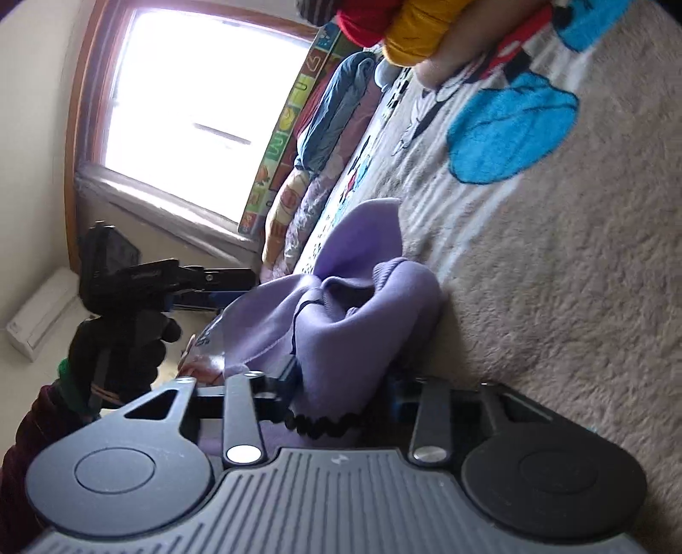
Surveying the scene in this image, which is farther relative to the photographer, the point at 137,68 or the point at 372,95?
the point at 137,68

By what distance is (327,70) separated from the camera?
1.353 meters

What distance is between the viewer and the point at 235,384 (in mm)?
87

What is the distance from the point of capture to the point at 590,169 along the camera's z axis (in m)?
0.071

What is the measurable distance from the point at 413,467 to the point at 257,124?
198.5 cm

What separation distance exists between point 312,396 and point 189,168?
2.146m

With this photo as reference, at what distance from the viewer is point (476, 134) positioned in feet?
0.528

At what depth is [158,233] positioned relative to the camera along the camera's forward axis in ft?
6.405

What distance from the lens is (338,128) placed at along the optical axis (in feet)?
3.711

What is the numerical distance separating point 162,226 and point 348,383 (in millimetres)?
2156

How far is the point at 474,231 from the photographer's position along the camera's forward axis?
13.4cm

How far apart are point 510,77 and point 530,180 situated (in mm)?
91

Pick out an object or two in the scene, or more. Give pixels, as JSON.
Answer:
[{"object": "lilac garment", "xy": [354, 315]}]

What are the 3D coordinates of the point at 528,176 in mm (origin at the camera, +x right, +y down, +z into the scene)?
(76, -44, 104)

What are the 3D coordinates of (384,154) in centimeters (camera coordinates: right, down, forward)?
(7.0, -19.7, 43.9)

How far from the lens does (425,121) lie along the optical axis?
28.7 centimetres

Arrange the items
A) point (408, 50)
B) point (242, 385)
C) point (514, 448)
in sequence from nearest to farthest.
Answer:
point (514, 448), point (242, 385), point (408, 50)

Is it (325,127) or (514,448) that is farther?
(325,127)
